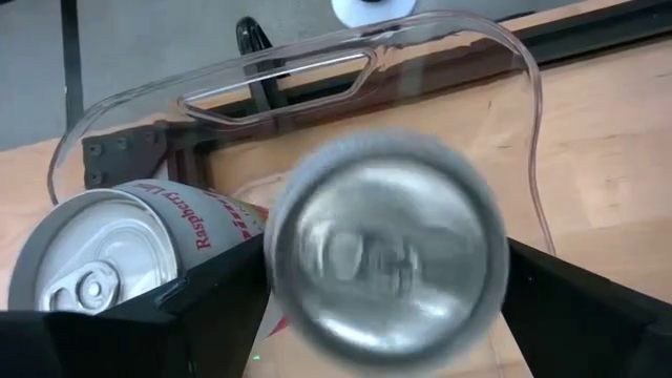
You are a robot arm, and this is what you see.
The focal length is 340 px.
Depth to the point at (x=605, y=159), please.
(A) 8 inches (B) 4 inches
Answer: (A)
i need the depth for the silver-topped soda can at (x=383, y=247)
Give it in inches.
Answer: 3 inches
How far does the camera sit from the point at (x=582, y=202)?
(A) 7 inches (B) 4 inches
Answer: (A)
How far from the camera would you say the point at (x=360, y=264) is?
(A) 1 inch (B) 6 inches (C) 3 inches (D) 2 inches
Answer: (C)
Please tell me whether the point at (x=216, y=85) or the point at (x=198, y=28) is farther from the camera.
(A) the point at (x=198, y=28) (B) the point at (x=216, y=85)
Answer: (A)
Please report the distance between the lens and the point at (x=357, y=257).
(A) 3 inches (B) 5 inches
Answer: (A)
